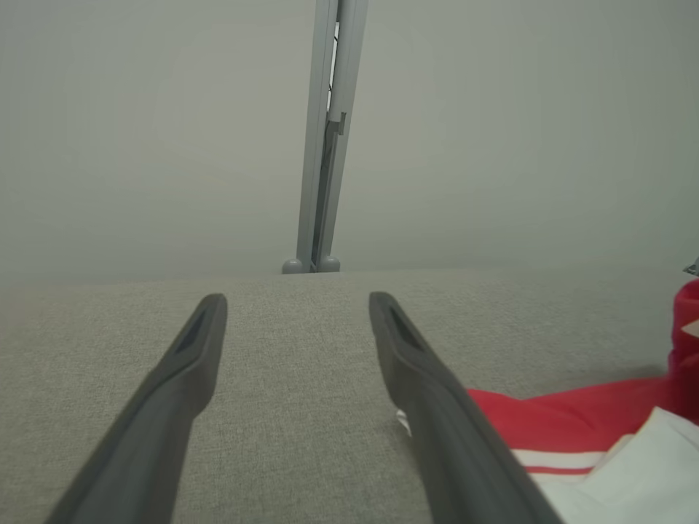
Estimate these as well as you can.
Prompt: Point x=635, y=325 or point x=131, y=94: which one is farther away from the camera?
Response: point x=131, y=94

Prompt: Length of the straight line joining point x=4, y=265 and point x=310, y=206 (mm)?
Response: around 548 millimetres

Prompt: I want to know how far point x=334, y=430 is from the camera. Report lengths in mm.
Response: around 210 millimetres

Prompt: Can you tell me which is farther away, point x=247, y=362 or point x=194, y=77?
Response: point x=194, y=77

